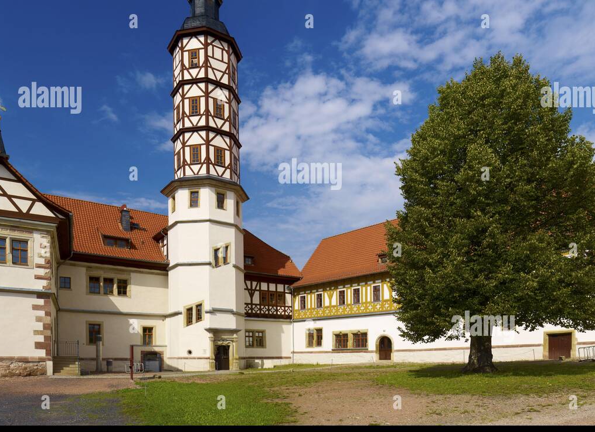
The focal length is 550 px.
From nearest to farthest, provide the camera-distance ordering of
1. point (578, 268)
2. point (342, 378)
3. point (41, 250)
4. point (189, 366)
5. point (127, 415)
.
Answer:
point (127, 415) → point (578, 268) → point (342, 378) → point (41, 250) → point (189, 366)

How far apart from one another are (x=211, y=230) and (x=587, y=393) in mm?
25142

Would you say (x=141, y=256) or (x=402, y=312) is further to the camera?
(x=141, y=256)

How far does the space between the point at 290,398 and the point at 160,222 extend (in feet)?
93.7

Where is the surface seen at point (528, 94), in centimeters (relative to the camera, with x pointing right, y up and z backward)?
(838, 443, -1964)

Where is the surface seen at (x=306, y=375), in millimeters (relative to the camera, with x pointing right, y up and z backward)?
(410, -7341, -25512)

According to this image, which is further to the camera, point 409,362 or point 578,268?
point 409,362

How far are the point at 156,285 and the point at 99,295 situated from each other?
12.5 feet

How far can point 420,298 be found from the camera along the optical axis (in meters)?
19.4

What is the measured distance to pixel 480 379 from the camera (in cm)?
1787

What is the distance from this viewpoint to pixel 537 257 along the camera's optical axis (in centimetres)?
1763

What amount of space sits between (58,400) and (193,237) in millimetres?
19823

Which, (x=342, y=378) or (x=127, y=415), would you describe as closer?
(x=127, y=415)

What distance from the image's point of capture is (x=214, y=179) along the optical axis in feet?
116

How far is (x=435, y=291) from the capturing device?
18362mm

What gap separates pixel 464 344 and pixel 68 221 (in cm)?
2312

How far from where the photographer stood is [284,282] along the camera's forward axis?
1721 inches

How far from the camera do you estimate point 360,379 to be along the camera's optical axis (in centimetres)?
2120

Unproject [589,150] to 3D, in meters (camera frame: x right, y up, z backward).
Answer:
(10.28, 2.31, -19.06)

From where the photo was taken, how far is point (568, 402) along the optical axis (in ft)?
41.7

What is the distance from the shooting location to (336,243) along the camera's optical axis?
1770 inches

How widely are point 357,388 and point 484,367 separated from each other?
533cm

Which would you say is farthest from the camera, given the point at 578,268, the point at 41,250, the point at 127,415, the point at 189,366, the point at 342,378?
the point at 189,366
